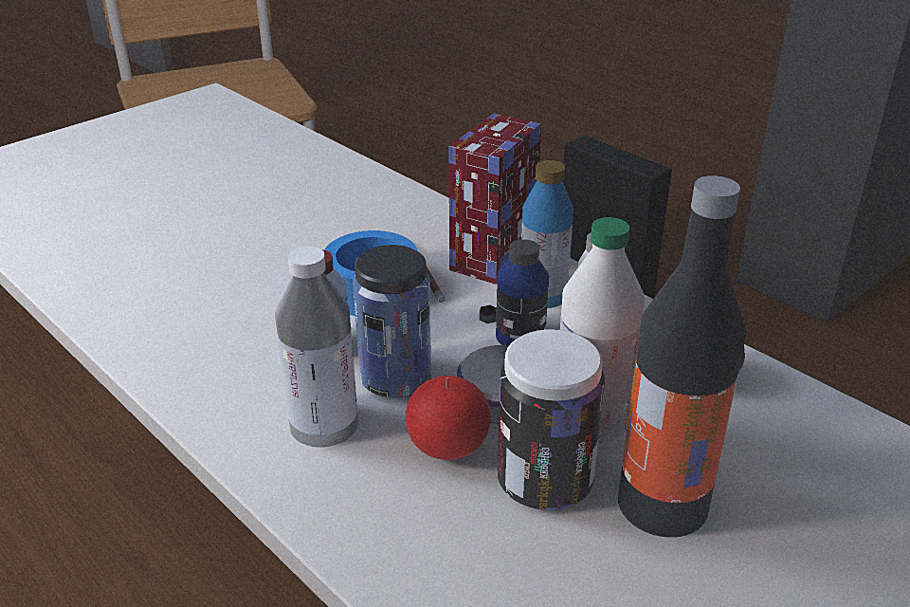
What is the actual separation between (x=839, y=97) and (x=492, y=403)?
1.580m

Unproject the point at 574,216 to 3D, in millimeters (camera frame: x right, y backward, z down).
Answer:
(302, -2377, -218)

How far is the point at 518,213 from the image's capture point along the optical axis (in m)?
1.082

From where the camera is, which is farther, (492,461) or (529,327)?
(529,327)

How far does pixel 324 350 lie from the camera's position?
2.632 ft

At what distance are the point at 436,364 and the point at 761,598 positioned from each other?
0.386 m

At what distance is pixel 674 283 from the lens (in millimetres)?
672

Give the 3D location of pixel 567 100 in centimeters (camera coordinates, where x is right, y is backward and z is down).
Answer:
(42.3, -355.7, -76.6)

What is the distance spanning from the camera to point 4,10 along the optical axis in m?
4.483

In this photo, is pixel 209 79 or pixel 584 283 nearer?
pixel 584 283

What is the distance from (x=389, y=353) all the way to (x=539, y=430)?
196mm

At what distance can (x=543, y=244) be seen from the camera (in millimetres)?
999

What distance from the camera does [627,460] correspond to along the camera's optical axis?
0.765m

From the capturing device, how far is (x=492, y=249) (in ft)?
3.482

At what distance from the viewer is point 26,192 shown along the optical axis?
1277 mm

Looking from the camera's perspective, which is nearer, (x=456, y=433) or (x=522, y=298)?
(x=456, y=433)

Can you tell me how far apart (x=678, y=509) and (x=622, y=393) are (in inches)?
4.44
